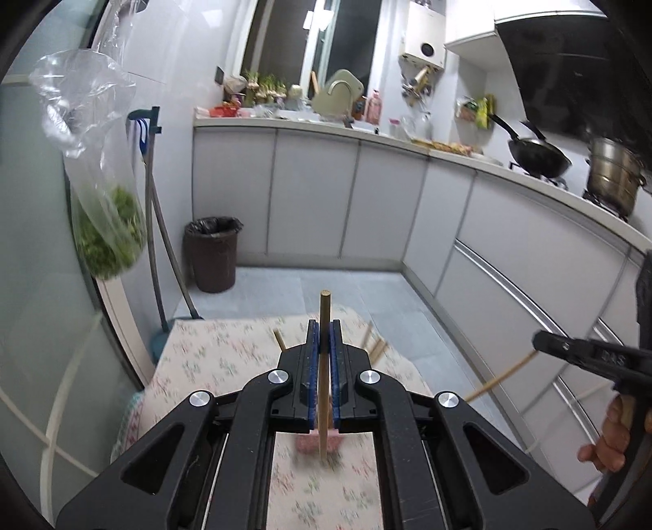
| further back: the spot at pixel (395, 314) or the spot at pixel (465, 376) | The spot at pixel (395, 314). |
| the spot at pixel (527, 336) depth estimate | 61.9 cm. |
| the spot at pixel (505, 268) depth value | 75.2 cm. |
